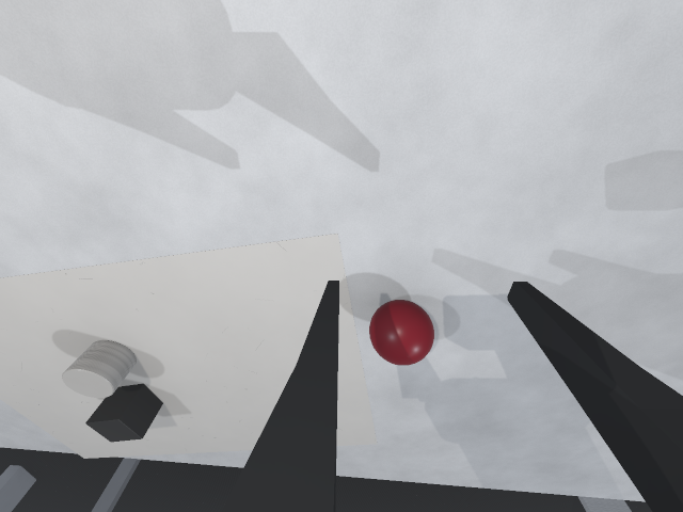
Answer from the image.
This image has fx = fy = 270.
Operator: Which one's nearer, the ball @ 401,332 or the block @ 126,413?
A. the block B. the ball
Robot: B
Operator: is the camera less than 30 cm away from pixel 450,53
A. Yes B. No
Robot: A
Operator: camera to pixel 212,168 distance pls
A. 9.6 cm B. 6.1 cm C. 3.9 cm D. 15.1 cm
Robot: D
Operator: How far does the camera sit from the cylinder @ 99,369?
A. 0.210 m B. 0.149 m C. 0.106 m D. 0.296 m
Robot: A
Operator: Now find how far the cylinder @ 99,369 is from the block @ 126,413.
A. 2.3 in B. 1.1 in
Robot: A
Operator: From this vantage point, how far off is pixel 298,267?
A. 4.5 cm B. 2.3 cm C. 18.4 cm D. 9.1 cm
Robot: C
